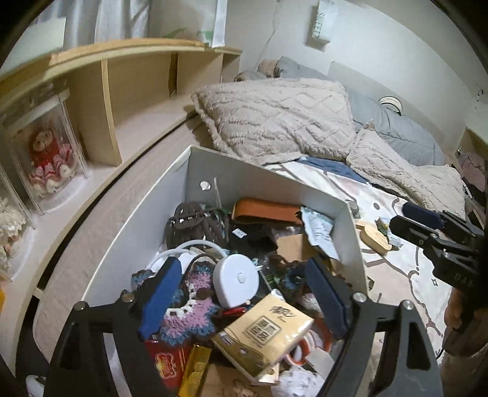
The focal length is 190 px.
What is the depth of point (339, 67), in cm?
79.0
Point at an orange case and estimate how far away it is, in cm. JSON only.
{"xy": [265, 211], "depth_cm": 27.9}
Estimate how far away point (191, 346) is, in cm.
13.1
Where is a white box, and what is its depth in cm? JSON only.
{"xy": [268, 186], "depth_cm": 28.2}
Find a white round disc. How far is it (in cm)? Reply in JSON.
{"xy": [236, 279], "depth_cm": 18.3}
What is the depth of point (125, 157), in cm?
38.2
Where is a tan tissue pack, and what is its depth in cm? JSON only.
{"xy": [264, 331], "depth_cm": 13.1}
